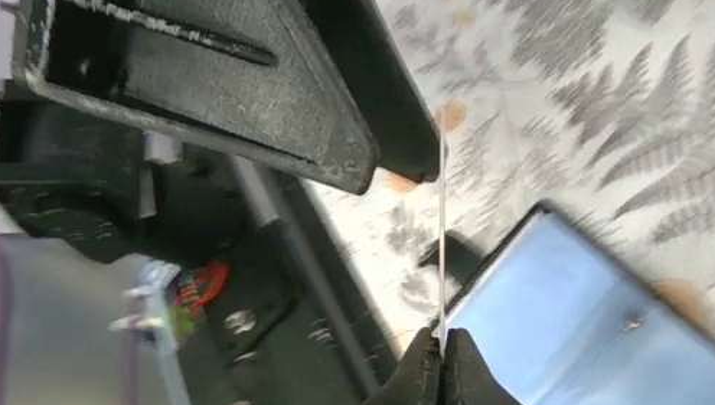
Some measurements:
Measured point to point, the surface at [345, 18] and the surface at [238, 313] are 260 mm apart.
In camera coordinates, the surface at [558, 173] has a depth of 301 mm.
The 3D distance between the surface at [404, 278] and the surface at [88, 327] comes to 327 mm.
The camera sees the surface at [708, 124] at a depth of 259 mm.
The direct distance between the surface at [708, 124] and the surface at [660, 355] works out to 105 mm.
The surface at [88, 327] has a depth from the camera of 546 mm.
